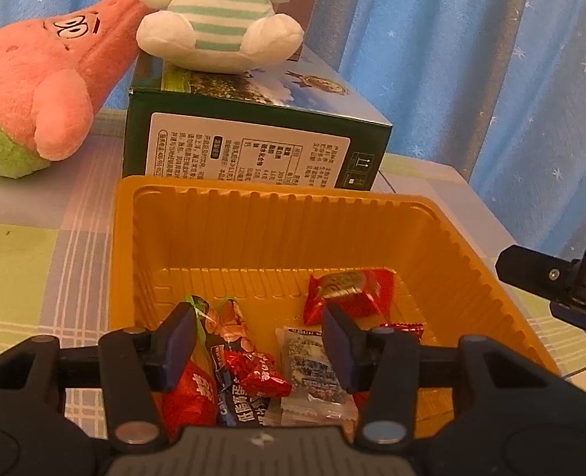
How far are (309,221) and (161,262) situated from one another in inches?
4.75

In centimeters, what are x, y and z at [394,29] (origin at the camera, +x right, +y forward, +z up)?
(17.1, 61.7, 33.7)

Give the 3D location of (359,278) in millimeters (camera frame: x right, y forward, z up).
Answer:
(50, 314, -30)

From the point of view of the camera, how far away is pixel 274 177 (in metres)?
0.33

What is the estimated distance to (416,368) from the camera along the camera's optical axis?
0.276ft

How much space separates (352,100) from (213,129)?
133 mm

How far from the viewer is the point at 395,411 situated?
69 millimetres

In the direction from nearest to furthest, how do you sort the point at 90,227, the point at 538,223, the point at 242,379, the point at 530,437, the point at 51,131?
the point at 530,437
the point at 242,379
the point at 51,131
the point at 90,227
the point at 538,223

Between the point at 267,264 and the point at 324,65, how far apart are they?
0.778 feet

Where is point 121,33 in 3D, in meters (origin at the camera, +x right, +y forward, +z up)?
(-0.161, 0.342, 0.194)

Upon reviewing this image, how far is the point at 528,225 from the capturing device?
74.7cm

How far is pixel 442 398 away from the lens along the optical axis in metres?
0.28

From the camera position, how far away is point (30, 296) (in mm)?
252

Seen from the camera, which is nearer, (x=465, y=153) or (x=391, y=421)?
(x=391, y=421)

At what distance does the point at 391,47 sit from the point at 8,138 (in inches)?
22.92

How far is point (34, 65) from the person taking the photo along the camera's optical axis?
0.29 metres

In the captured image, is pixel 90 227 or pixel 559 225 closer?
pixel 90 227

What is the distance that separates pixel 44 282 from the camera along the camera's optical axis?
0.867 feet

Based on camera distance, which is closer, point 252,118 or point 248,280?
point 252,118

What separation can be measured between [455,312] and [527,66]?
0.51 meters

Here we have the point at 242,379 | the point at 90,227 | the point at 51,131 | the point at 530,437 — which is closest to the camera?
the point at 530,437

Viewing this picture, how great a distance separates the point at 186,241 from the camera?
30.9 cm

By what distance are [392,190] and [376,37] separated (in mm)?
280
